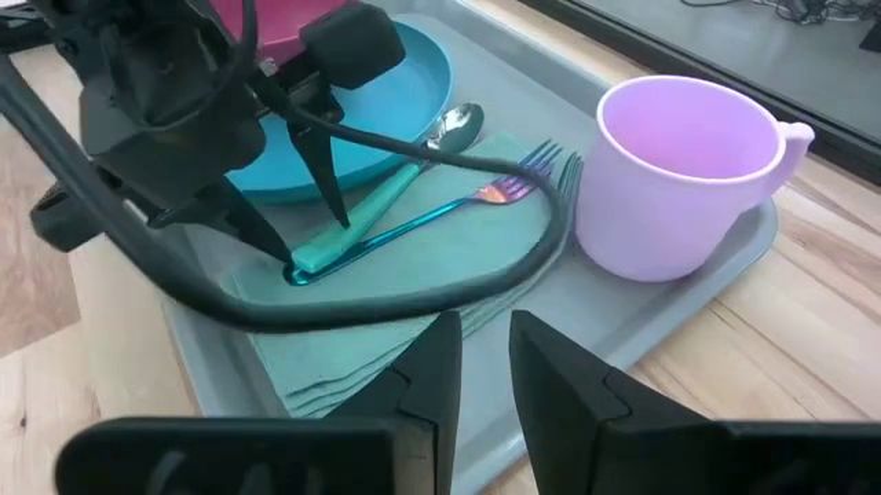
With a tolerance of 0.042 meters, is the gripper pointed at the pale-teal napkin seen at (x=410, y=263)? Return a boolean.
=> False
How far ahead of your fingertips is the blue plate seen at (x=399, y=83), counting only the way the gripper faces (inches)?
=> About 12.8 inches.
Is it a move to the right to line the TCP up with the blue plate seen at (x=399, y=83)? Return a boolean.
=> False
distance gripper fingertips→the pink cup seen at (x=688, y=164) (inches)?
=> I'd put it at 8.3 inches.
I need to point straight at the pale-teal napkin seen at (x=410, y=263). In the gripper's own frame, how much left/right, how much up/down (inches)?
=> The gripper should go 1.2 inches to the left and 2.0 inches down.
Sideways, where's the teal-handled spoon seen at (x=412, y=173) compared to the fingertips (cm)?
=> 3.3 centimeters to the left or so.
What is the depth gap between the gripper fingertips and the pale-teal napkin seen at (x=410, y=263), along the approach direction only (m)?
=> Approximately 0.166 meters.
